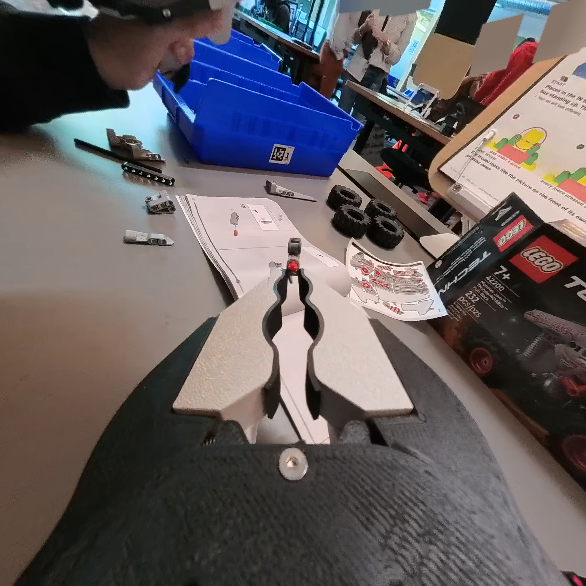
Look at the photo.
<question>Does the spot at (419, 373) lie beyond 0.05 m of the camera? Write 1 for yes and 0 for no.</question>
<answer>1</answer>
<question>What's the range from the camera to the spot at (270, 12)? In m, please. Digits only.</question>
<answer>3.308</answer>
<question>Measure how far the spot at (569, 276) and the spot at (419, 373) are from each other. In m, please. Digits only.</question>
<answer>0.222</answer>
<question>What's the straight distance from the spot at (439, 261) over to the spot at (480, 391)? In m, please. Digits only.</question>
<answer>0.161</answer>
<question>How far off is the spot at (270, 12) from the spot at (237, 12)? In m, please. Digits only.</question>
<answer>0.701</answer>
